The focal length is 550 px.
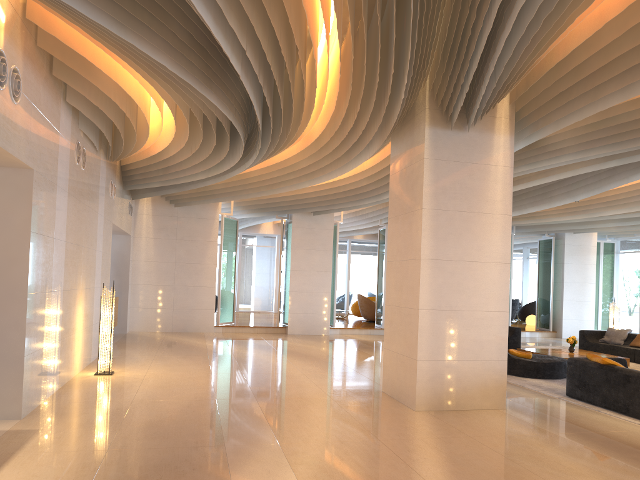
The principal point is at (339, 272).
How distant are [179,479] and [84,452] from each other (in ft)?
3.66

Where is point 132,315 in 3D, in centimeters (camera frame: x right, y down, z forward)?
(-569, 119, 1529)

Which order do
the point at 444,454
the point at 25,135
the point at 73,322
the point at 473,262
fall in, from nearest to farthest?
1. the point at 444,454
2. the point at 25,135
3. the point at 473,262
4. the point at 73,322

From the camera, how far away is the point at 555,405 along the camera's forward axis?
24.6 ft

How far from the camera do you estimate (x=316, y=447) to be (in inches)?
203

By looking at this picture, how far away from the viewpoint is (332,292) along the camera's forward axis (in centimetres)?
1700

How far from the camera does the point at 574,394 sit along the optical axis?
7868 mm

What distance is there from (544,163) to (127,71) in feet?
20.4

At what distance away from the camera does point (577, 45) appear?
17.6 feet

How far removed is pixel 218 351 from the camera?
11.7m

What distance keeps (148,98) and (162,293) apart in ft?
26.1

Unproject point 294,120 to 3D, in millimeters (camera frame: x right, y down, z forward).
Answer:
(-707, -2398, 8800)

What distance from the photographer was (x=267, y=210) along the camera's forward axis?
54.0ft

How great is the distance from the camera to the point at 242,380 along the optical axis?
8471 millimetres

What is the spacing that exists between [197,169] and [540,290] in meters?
13.3

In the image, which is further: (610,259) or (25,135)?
(610,259)

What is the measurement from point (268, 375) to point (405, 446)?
412 centimetres

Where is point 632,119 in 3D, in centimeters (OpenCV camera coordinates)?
(373, -194, 705)

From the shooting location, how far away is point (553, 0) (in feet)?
13.7

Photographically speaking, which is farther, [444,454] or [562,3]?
[444,454]

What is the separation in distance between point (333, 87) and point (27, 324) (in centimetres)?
489

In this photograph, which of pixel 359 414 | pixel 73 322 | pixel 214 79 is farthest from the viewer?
pixel 73 322
